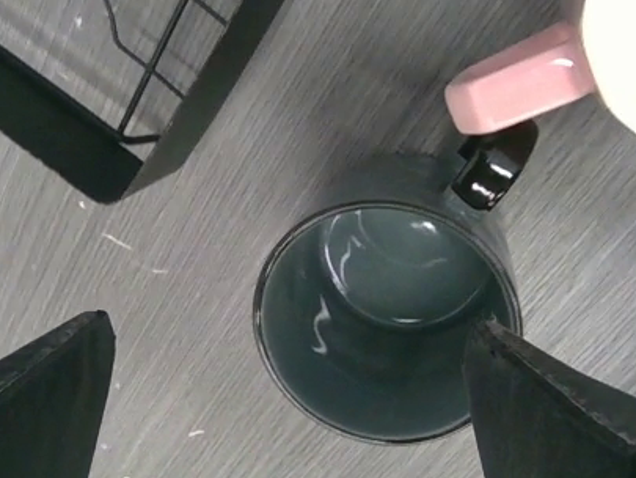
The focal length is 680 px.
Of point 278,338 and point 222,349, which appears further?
point 222,349

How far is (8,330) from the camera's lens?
1.223 ft

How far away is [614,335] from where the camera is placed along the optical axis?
298mm

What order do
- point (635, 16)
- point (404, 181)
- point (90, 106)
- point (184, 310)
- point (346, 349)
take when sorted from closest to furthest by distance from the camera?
point (635, 16) < point (404, 181) < point (346, 349) < point (90, 106) < point (184, 310)

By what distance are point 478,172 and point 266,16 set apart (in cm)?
11.9

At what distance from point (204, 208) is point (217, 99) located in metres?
0.06

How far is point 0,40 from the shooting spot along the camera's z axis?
1.025 ft

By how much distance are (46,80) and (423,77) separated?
167 mm

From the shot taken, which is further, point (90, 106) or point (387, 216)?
point (90, 106)

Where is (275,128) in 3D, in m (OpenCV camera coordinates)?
(-0.019, -0.049, 0.301)

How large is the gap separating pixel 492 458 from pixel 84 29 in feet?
0.86

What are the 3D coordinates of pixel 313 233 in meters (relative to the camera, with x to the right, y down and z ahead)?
(-0.002, -0.002, 0.239)

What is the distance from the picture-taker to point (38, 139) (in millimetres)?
263

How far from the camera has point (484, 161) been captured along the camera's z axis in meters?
0.21

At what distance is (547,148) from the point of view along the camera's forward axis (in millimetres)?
279

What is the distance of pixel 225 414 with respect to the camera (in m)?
0.36

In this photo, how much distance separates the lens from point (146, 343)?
0.35m

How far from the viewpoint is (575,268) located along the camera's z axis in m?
0.29

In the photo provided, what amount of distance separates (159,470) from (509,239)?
0.23 meters

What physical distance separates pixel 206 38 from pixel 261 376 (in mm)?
166

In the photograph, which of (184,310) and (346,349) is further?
(184,310)

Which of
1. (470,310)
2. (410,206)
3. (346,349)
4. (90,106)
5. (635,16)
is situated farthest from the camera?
(90,106)

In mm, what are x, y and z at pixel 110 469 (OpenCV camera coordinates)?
(-121, 134, 390)
